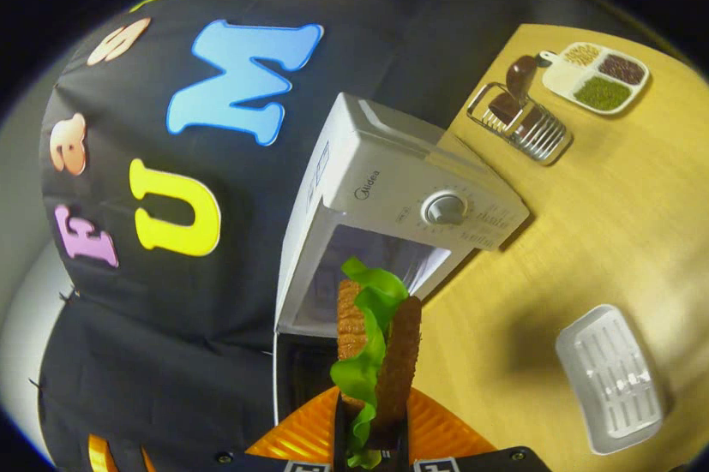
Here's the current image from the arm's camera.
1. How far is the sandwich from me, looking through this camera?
about 122 mm
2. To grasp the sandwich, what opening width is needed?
about 34 mm
